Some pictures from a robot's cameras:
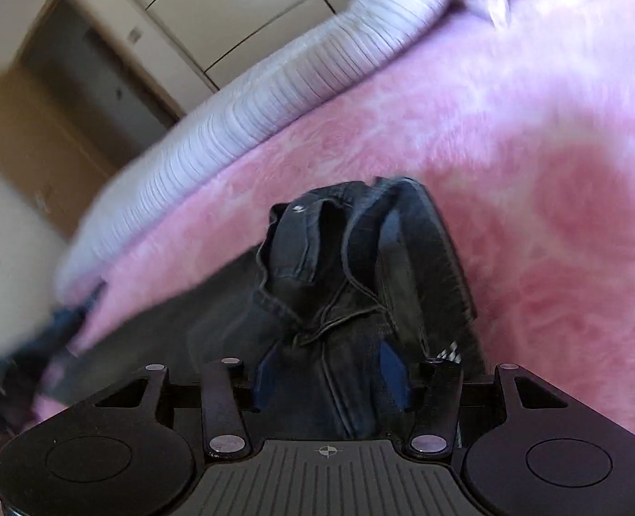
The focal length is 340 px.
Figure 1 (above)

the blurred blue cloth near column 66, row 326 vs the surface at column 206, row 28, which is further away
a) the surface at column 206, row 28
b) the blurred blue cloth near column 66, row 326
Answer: a
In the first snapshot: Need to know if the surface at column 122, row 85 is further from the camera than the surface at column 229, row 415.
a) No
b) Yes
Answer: b
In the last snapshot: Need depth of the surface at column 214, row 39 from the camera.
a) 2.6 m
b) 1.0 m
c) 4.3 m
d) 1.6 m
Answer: d
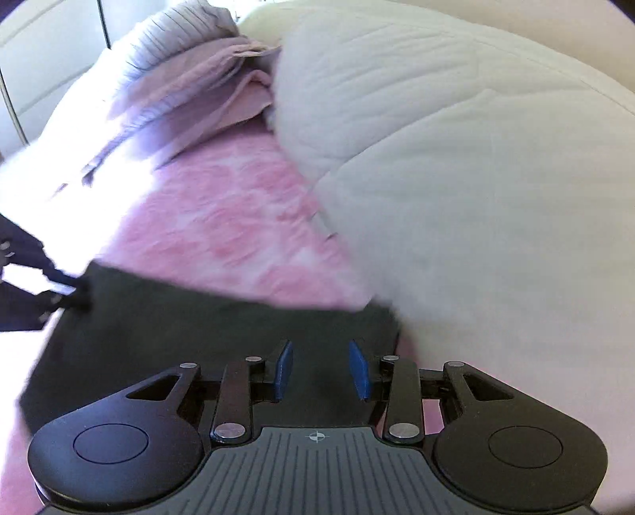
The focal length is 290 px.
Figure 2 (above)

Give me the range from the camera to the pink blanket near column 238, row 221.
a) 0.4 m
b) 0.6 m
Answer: a
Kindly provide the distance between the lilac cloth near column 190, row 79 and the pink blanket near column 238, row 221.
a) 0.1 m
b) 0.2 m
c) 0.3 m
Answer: c
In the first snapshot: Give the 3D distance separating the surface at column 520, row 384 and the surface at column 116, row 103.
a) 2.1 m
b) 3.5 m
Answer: b
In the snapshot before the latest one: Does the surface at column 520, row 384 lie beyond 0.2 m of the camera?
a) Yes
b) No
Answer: b
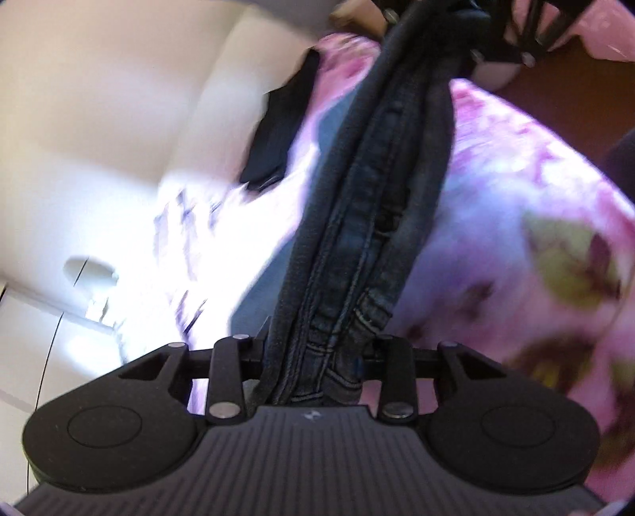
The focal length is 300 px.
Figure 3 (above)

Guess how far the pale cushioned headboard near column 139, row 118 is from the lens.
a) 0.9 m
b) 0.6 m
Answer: a
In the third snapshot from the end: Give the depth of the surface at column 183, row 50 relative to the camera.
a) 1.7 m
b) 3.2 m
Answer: a
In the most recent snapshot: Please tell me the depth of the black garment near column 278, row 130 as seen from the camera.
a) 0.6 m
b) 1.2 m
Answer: a
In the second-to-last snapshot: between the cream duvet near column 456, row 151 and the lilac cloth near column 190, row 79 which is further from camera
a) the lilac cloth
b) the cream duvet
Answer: a
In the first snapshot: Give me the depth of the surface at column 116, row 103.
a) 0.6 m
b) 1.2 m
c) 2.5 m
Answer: c
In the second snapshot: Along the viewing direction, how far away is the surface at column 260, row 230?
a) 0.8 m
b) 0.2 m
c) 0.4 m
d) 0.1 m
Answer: c
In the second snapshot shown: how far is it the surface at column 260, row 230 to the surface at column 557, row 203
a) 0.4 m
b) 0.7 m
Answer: a
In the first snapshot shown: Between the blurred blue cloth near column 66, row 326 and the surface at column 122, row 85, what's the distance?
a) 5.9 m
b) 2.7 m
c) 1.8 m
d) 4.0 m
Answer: b
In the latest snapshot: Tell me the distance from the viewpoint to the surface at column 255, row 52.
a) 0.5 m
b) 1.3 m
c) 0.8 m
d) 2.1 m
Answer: c
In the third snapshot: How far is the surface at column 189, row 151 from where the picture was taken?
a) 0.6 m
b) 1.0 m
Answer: b
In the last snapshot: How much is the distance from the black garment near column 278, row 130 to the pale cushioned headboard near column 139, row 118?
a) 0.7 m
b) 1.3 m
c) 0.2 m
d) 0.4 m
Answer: a
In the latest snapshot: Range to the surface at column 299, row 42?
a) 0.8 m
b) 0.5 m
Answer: a
